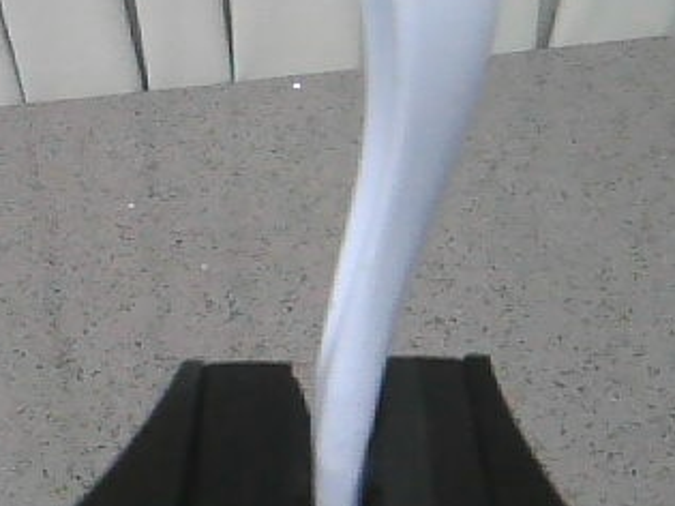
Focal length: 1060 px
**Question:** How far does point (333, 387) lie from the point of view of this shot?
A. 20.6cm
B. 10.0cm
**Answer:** B.

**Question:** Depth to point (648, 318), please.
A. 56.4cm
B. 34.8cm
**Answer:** A.

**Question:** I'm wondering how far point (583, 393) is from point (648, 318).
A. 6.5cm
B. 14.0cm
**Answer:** A.

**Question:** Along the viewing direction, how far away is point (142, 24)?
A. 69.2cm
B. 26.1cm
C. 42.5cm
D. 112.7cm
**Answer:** A.

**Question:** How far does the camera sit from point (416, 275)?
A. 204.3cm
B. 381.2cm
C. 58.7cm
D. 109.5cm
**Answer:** C.

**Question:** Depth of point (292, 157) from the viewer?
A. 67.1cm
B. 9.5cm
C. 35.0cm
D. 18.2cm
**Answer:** A.

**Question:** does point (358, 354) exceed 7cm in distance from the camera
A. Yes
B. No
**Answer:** A.

